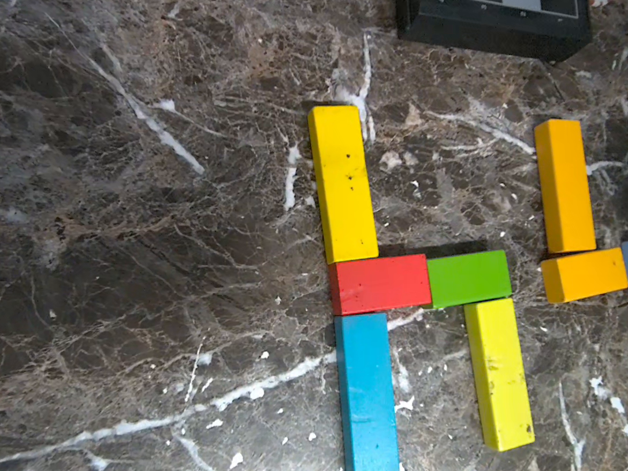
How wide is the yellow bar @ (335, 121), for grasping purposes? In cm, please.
3.2
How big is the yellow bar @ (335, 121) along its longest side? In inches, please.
3.5
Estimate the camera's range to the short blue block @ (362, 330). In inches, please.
9.0
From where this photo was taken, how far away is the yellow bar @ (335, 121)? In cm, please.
23.8
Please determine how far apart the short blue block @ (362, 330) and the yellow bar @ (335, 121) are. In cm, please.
12.0
